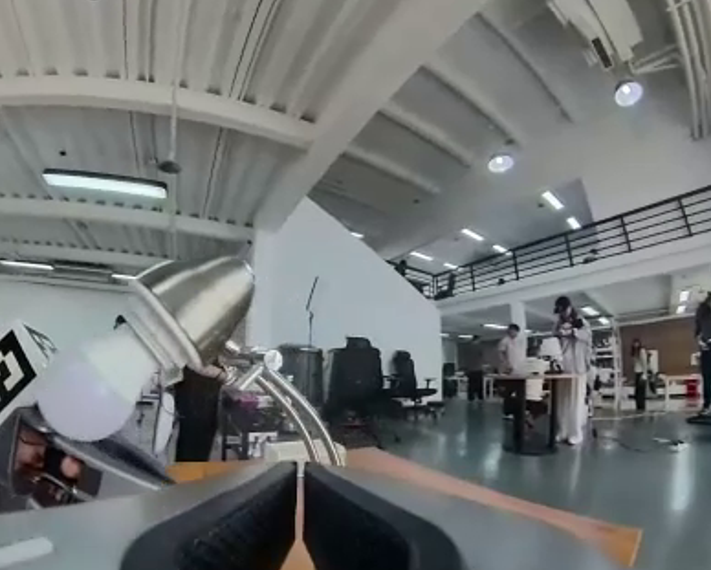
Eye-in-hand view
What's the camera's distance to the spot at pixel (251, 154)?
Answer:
2.39 m
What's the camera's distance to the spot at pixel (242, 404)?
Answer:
1.55 m
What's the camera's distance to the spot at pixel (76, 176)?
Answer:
1.71 m
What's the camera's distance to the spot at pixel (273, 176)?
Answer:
2.72 m
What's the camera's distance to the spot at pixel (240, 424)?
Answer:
1.43 m
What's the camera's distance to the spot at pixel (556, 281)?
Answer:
5.47 m
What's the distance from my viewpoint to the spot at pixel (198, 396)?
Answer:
1.62 m
